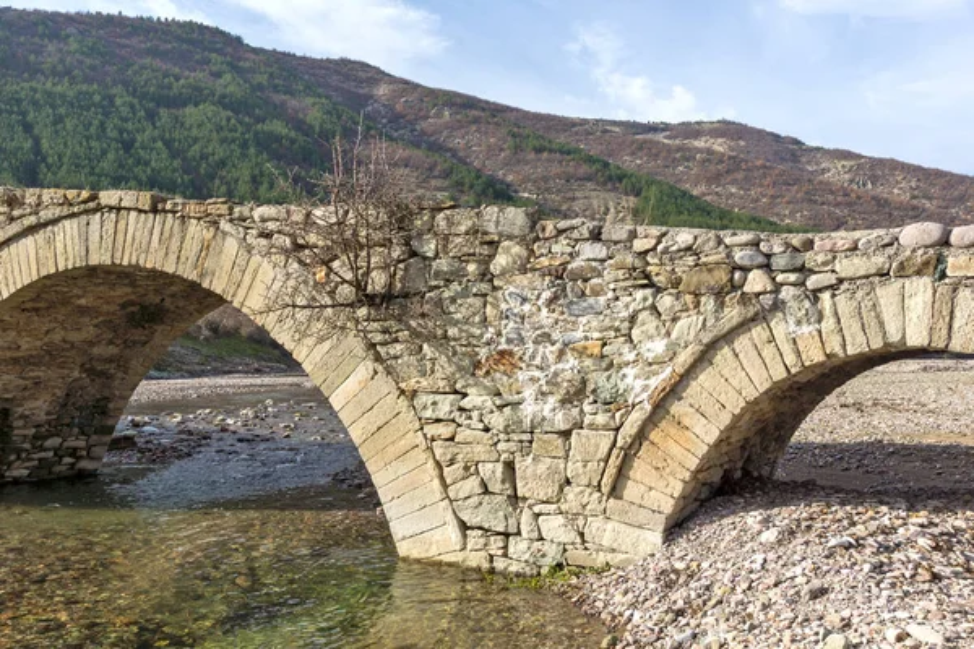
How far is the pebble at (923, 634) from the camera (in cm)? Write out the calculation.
Edges: (907, 632), (943, 636)
Physical size ≈ 16.0 cm
Size in the image = √((943 - 907)² + (636 - 632)²) = 36 px
Focal length ≈ 830 px
Depth = focal length × physical size / size in the image = 830 × 16.0 / 36 = 368.9 cm
